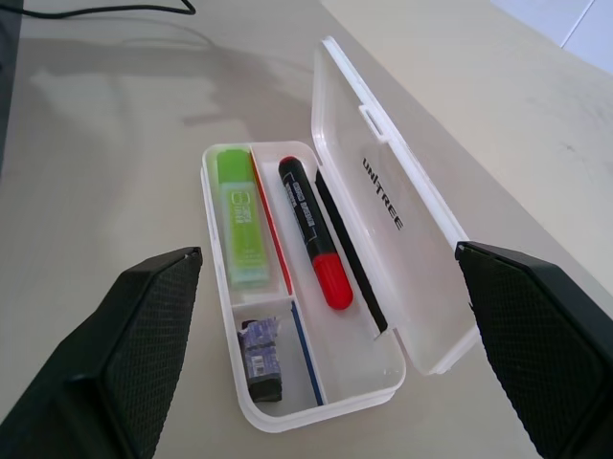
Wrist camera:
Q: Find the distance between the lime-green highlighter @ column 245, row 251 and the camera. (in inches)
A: 9.0 inches
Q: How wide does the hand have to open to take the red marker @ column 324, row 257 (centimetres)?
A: 1.6 centimetres
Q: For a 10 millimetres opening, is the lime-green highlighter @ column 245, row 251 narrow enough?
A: No
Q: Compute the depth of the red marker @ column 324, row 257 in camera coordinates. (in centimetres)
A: 23.5 centimetres
